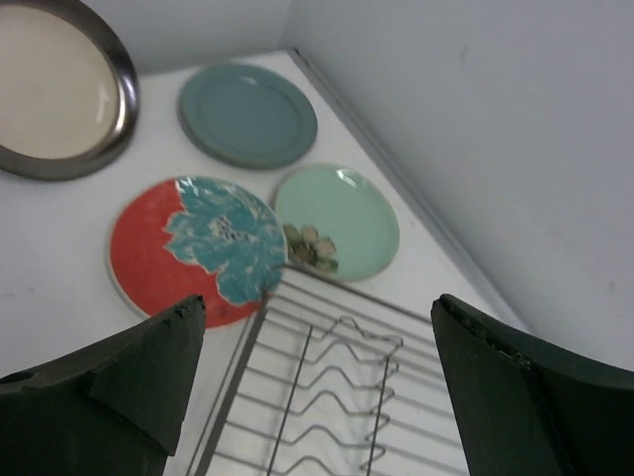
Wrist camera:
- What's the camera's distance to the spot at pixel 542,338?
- approx. 64.7 centimetres
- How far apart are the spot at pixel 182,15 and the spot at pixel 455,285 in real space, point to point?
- approx. 65.2 centimetres
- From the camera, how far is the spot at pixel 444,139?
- approx. 66.0 centimetres
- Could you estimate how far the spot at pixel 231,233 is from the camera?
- approx. 52.9 centimetres
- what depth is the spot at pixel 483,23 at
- approx. 54.8 centimetres
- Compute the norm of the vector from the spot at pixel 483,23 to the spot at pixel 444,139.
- approx. 17.7 centimetres
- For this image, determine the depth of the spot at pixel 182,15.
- approx. 68.9 centimetres
